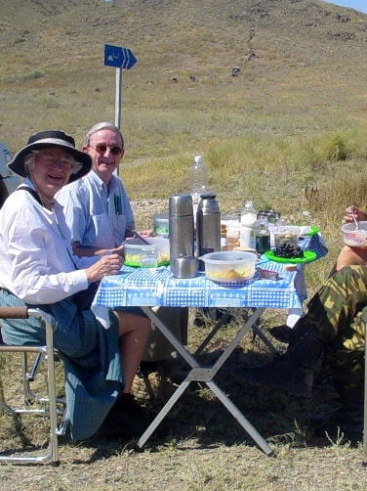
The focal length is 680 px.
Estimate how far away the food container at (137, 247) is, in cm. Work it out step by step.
Edges: (123, 253), (169, 251)
Real span across the line of sight ≈ 20.9 cm
Span in the image = √((169 − 123)² + (253 − 251)²) = 46 px
Distance from the camera = focal length × real span / span in the image = 680 × 20.9 / 46 = 309.0 cm
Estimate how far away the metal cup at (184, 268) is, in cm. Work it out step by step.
Edges: (171, 267), (198, 267)
Real span across the line of sight ≈ 11.4 cm
Span in the image = 198 − 171 = 27 px
Distance from the camera = focal length × real span / span in the image = 680 × 11.4 / 27 = 287.1 cm
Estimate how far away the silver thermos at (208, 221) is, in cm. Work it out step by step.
Edges: (207, 193), (208, 253)
Real span across the line of sight ≈ 26.8 cm
Span in the image = √((208 − 207)² + (253 − 193)²) = 60 px
Distance from the camera = focal length × real span / span in the image = 680 × 26.8 / 60 = 303.7 cm
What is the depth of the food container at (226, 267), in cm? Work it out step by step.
Edges: (200, 259), (257, 259)
Real span across the line of sight ≈ 23.2 cm
Span in the image = 257 − 200 = 57 px
Distance from the camera = focal length × real span / span in the image = 680 × 23.2 / 57 = 276.8 cm
